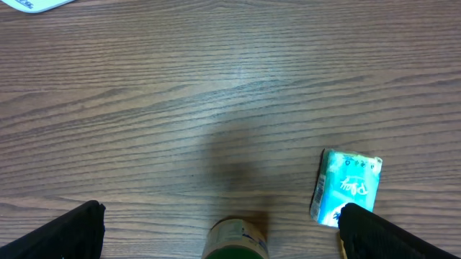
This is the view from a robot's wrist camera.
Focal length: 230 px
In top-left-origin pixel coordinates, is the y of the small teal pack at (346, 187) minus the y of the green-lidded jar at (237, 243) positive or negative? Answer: negative
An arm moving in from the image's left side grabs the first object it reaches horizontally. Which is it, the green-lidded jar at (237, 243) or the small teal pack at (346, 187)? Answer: the green-lidded jar
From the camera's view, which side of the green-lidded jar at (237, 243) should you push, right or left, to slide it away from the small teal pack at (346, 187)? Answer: right
